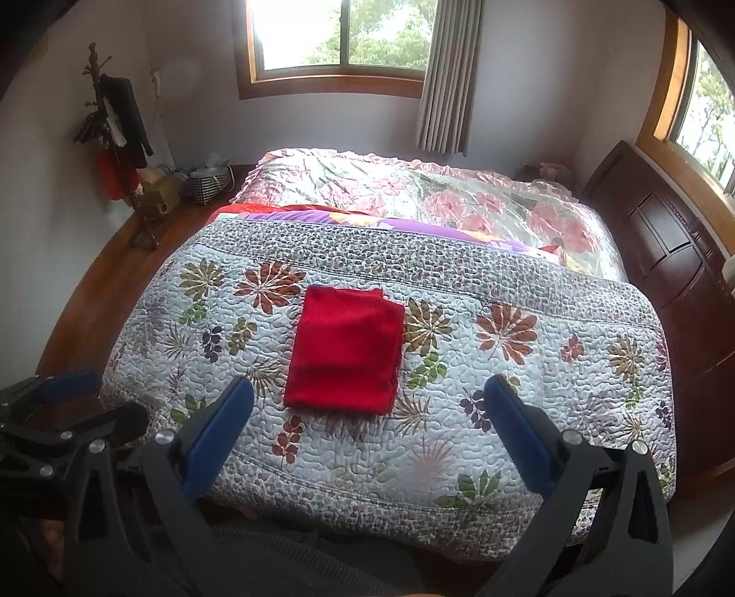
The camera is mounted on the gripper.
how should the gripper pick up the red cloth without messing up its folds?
slide one jaw under it, pinch the layers together gently and lift it slowly while keeping it level.
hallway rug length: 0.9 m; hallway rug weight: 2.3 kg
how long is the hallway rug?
the hallway rug is 0.9 m long.
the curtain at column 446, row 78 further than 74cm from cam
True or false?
True.
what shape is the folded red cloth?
it's roughly a rectangle.
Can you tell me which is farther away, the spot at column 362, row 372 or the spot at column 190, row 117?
spot at column 190, row 117
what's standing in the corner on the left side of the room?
it's a dark coat stand with a few things hanging on it.
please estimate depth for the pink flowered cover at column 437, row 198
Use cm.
123.8
